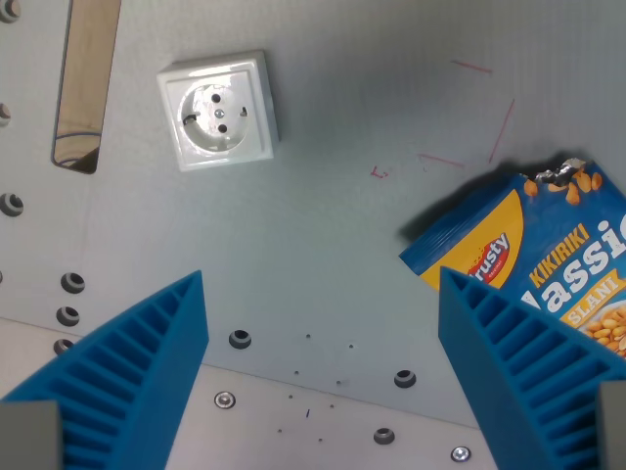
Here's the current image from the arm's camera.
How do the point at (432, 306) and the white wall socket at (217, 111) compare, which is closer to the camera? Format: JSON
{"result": "white wall socket at (217, 111)"}
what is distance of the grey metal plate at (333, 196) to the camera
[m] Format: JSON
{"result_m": 0.431}
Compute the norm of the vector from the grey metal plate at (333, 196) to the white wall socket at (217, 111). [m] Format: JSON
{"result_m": 0.106}
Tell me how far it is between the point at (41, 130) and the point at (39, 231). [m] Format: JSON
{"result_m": 0.076}
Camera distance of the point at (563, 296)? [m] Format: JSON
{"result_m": 0.431}
